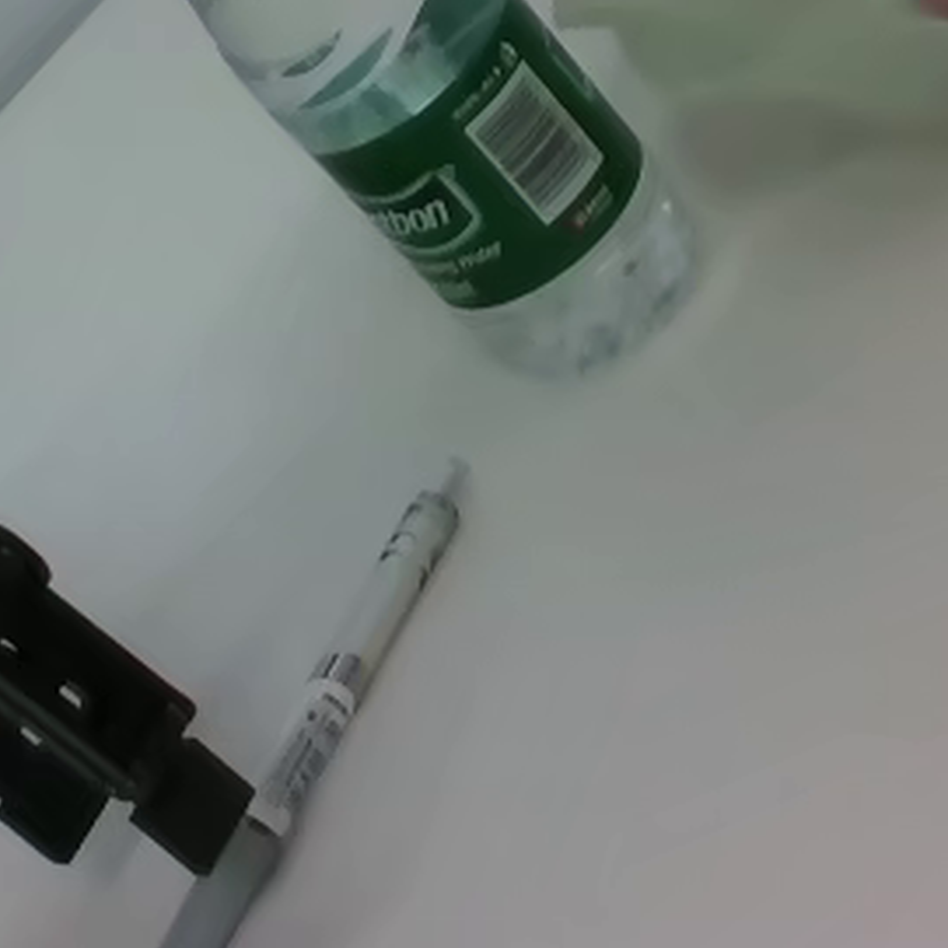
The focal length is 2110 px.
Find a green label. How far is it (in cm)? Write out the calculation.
Location: (508, 180)
Edges: (399, 251), (594, 87)
Apparent size = sqrt((594 - 399)**2 + (251 - 87)**2) = 255 px
Real size ~ 5.6 cm
Depth = focal length * real size / apparent size = 2110 * 5.6 / 255 = 46.3 cm
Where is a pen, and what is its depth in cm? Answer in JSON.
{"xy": [218, 900], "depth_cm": 42.9}
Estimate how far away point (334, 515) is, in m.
0.512
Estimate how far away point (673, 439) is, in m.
0.447
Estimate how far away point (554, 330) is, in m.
0.478
